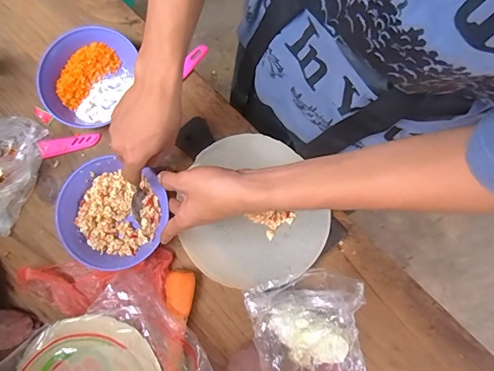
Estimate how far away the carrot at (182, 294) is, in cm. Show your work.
Endpoints: (185, 269), (177, 317)
True size ≈ 6.4 cm
Apparent size = √((185 - 177)² + (317 - 269)²) = 49 px
Focal length ≈ 400 px
Depth = focal length × true size / apparent size = 400 × 6.4 / 49 = 52.2 cm
